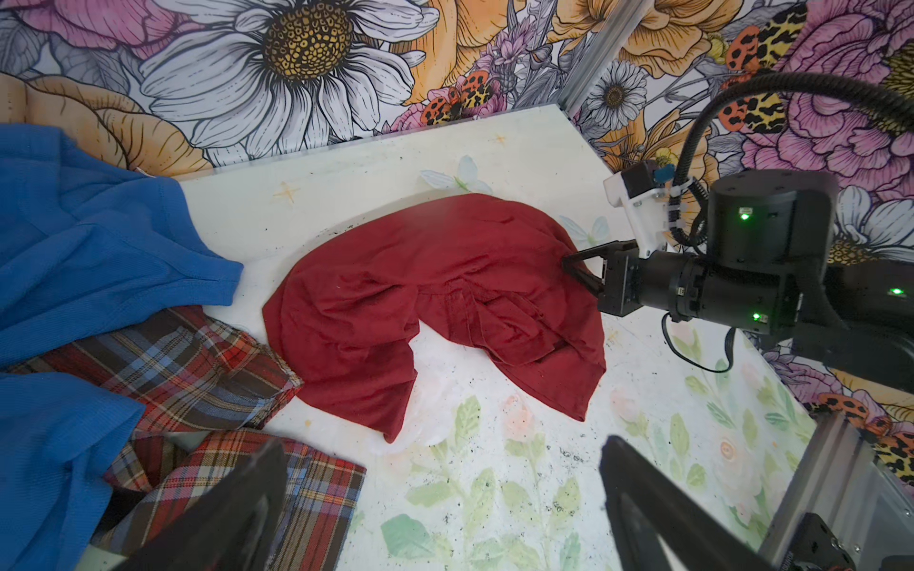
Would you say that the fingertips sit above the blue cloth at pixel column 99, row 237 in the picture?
no
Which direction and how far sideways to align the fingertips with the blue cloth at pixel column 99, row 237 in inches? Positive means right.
-11.1
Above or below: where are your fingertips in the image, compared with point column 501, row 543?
above
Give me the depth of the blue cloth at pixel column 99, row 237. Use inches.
10.4
